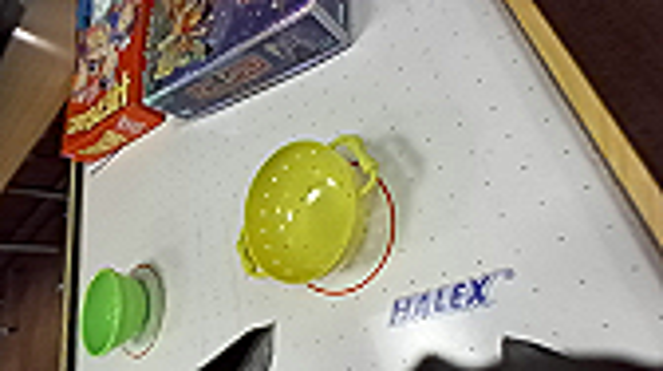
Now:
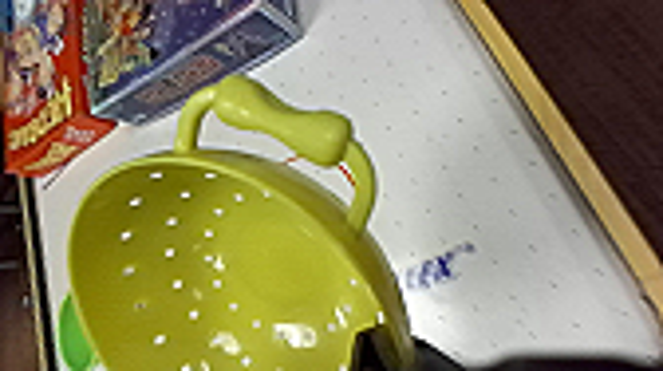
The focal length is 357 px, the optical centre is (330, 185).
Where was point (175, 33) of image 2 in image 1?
[230, 32]
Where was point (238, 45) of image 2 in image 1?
[288, 47]
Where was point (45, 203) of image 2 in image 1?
[90, 191]
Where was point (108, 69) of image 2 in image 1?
[165, 62]
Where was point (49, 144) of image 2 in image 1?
[102, 131]
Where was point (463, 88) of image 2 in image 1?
[515, 103]
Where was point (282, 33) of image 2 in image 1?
[332, 40]
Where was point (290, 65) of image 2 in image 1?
[336, 72]
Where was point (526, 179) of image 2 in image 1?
[579, 203]
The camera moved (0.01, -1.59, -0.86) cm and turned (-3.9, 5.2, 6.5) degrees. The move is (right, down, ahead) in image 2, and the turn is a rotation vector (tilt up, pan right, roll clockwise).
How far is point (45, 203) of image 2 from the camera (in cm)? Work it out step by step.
In image 1: (90, 191)
Lens distortion: small
With the camera's turn undone = (90, 191) rotated by (3.9, -5.2, -6.5) degrees = (41, 197)
Parallax in y = 197 − 203 = -6 px, too small to triangulate
Estimated depth ≈ 63.0 cm
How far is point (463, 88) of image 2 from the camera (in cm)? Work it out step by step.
In image 1: (515, 103)
Lens distortion: small
With the camera's turn undone = (515, 103) rotated by (3.9, -5.2, -6.5) degrees = (467, 63)
Parallax in y = 63 − 88 = -25 px
Pixels from centre = 63 − 185 = -122 px
Depth = (focal length × move down − pixels from centre × move ahead) ÷ parallax = (357 × (-1.59) − (-122) × (-0.86)) ÷ (-25) = (-567.63 − 104.92) ÷ (-25) = -672.55 ÷ (-25) = 26.9 cm
